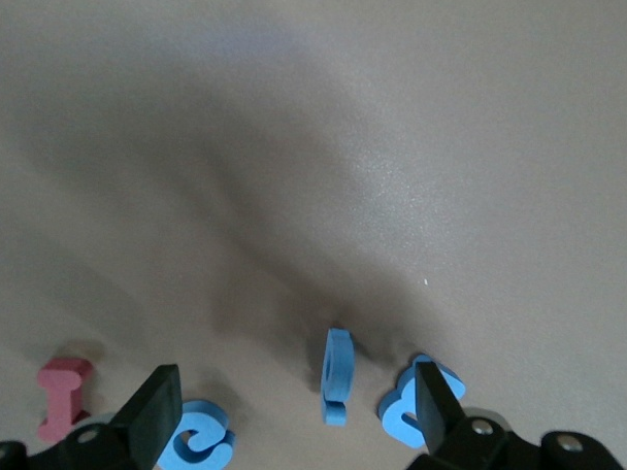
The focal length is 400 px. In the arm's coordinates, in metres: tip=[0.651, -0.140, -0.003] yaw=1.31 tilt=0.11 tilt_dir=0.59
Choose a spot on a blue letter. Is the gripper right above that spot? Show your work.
Blue letter: at (335, 376)
Going straight down, the gripper lands at: (298, 366)
Gap right in the image: about 0.013 m
Gap up in the image: about 0.007 m (measured in the arm's xy plane; from this camera angle, the point appears below the landing spot)
Image right, in the arm's axes = (cos(yaw), sin(yaw)) = (cos(1.31), sin(1.31)) = (0.258, 0.966)
Image up, in the arm's axes = (-sin(yaw), cos(yaw)) = (-0.966, 0.258)
Move = gap right * image right + gap up * image up = 0.013 * (0.258, 0.966) + 0.007 * (-0.966, 0.258) = (-0.003, 0.014) m
Target = tip + move = (0.651, -0.140) + (-0.003, 0.014) = (0.648, -0.126) m
Distance to move = sqrt((-0.003)^2 + 0.014^2) = 0.014 m
Lined up (within 0.02 m)? 0.014 < 0.02, so yes
